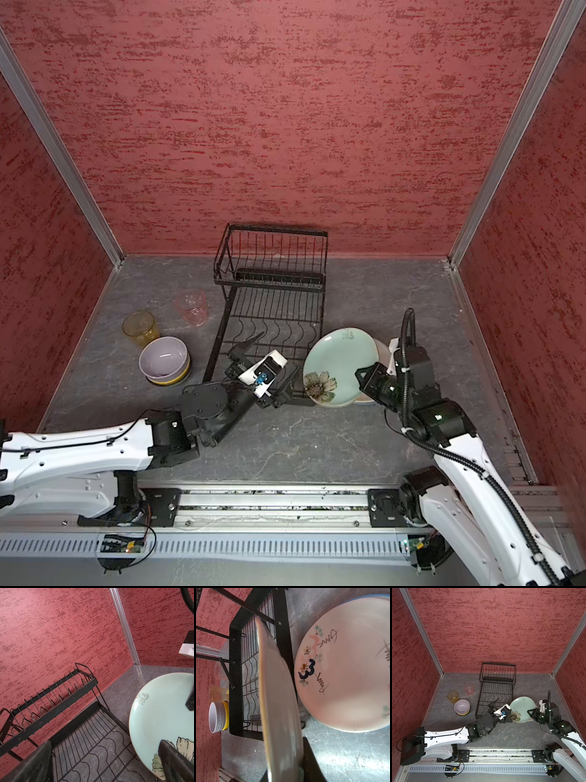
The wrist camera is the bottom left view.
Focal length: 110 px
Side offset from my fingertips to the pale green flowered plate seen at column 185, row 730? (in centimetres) right: 15.4 centimetres
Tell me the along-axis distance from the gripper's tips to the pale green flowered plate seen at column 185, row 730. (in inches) roughly 3.2 inches
